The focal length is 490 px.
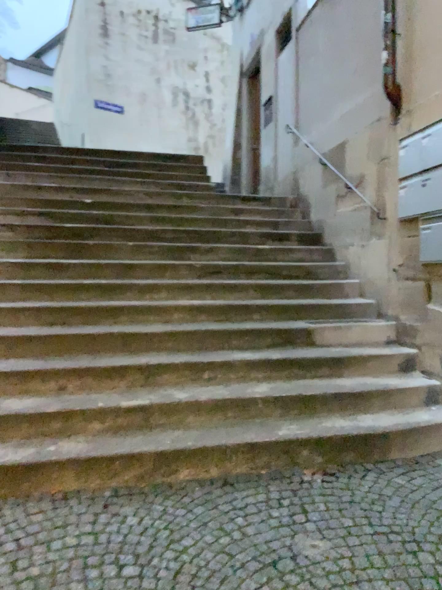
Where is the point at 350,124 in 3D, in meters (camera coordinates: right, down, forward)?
(1.23, -1.56, 4.69)

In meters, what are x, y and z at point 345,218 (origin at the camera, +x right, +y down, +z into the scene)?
(1.18, -0.66, 4.67)

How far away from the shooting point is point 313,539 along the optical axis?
206 cm

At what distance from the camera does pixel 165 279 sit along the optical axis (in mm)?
4160

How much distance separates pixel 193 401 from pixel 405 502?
49.2 inches

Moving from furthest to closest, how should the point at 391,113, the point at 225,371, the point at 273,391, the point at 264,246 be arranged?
the point at 264,246 > the point at 391,113 > the point at 225,371 > the point at 273,391

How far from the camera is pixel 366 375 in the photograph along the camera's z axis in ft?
11.0

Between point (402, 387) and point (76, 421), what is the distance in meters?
2.08

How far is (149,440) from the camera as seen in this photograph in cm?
262

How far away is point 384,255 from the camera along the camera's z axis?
3.93 metres

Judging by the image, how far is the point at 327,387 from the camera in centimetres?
315

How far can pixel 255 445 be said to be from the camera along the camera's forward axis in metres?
2.76

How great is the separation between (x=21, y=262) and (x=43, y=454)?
2033 millimetres

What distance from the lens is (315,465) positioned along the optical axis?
2686mm

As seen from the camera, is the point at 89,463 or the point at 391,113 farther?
the point at 391,113

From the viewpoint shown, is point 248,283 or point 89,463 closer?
point 89,463

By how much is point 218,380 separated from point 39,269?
1.86 meters

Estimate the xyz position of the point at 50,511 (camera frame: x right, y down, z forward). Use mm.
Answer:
(-757, 996, 2207)

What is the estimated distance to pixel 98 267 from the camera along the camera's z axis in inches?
165

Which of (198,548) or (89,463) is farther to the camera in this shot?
(89,463)

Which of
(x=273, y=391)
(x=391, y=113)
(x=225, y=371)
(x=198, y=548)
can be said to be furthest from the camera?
(x=391, y=113)

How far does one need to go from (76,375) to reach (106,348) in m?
0.31

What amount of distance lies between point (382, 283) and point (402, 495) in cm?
200
